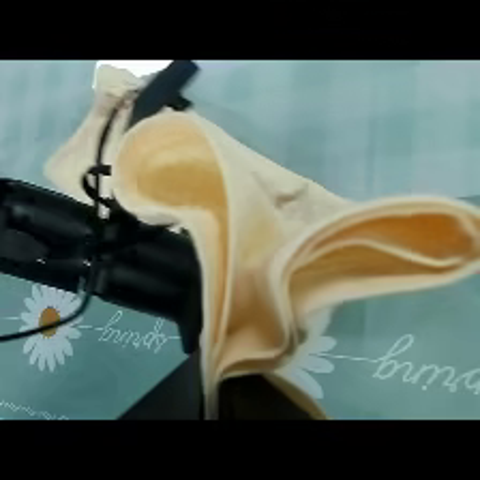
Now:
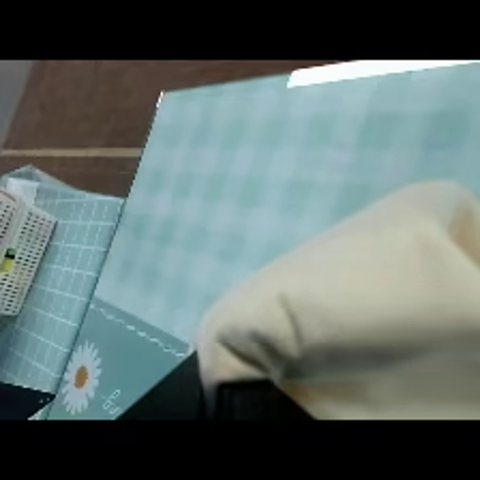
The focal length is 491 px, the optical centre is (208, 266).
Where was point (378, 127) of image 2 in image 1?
out of view
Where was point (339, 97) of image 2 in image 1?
out of view
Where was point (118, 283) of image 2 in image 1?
out of view
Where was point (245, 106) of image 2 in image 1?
out of view
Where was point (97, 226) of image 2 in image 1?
out of view
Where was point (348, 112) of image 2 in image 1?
out of view
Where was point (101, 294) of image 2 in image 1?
out of view
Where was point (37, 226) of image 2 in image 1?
out of view
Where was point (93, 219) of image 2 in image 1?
out of view
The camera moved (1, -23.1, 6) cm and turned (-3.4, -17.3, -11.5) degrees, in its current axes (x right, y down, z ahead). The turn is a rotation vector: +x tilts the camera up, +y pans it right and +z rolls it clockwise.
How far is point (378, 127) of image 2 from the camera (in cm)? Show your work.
In image 1: out of view, so can't triangulate
Estimated depth ≈ 51.2 cm
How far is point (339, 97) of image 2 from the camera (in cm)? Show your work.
In image 1: out of view, so can't triangulate
Estimated depth ≈ 55.7 cm
